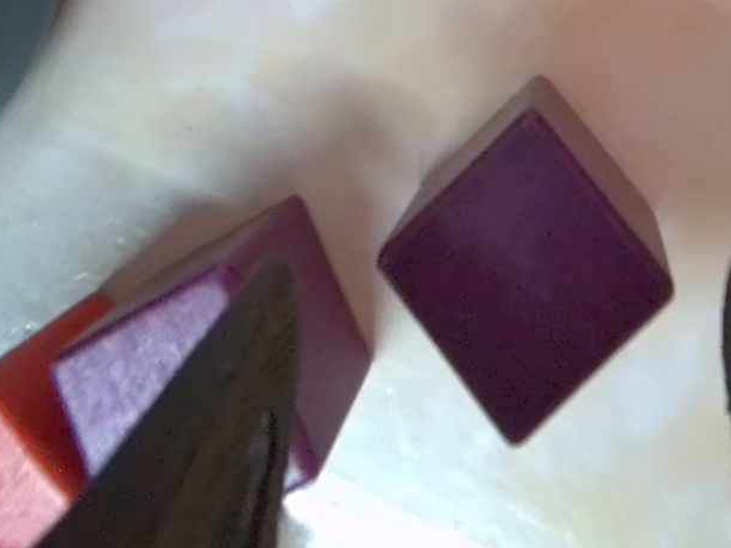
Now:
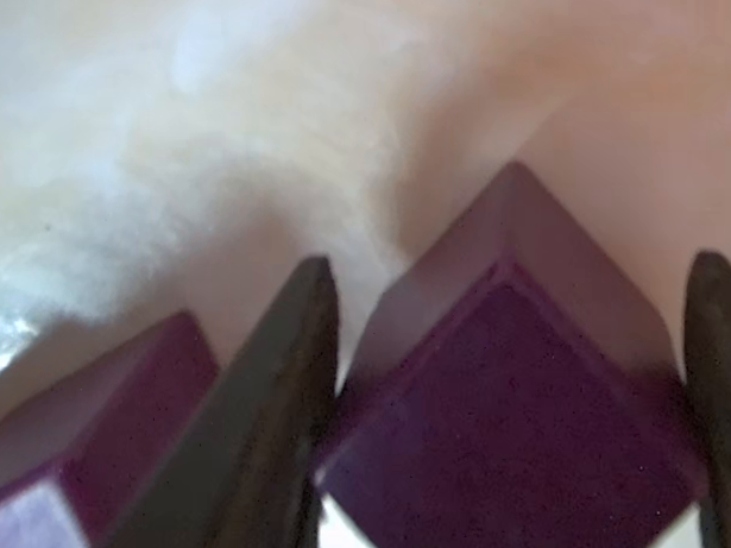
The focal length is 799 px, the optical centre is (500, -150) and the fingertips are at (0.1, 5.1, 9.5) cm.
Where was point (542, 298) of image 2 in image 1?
[556, 142]
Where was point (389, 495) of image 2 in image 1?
[431, 283]
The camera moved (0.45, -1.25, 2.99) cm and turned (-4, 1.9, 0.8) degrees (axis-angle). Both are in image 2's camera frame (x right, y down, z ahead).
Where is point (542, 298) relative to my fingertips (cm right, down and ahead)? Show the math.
Same point in image 1: (556, 142)
Lens distortion: small
Corrected for the turn = (556, 142) rotated by (4, -1.9, -0.8) degrees = (532, 79)
Disparity in y = 79 - 298 = -219 px
Pixels from centre = 79 - (-150) = 229 px
Depth = (focal length * move down - pixels from centre * move ahead) / disparity = (799 * (-1.25) - 229 * 2.99) / (-219) = (-998.75 - 684.71) / (-219) = -1683.46 / (-219) = 7.7 cm
Right of the camera: about 0.4 cm
Down from the camera: about 4.0 cm
From the fingertips = (right, down, depth) - fingertips = (0.4, 4.0, 7.7) - (0.1, 5.1, 9.5) = (0.3, -1.1, -1.8) cm
Between the fingers? maybe
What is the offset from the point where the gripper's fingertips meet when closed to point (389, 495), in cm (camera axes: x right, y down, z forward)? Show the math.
Same point in image 1: (431, 283)
Lens distortion: small
Corrected for the turn = (431, 283) rotated by (4, -1.9, -0.8) degrees = (413, 216)
Disparity in y = 216 - 495 = -279 px
Pixels from centre = 216 - (-150) = 366 px
Depth = (focal length * move down - pixels from centre * move ahead) / disparity = (799 * (-1.25) - 366 * 2.99) / (-279) = (-998.75 - 1094.34) / (-279) = -2093.09 / (-279) = 7.5 cm
Right of the camera: about -1.1 cm
Down from the camera: about 5.7 cm
From the fingertips = (right, down, depth) - fingertips = (-1.1, 5.7, 7.5) - (0.1, 5.1, 9.5) = (-1.2, 0.6, -2.0) cm
Between the fingers? yes
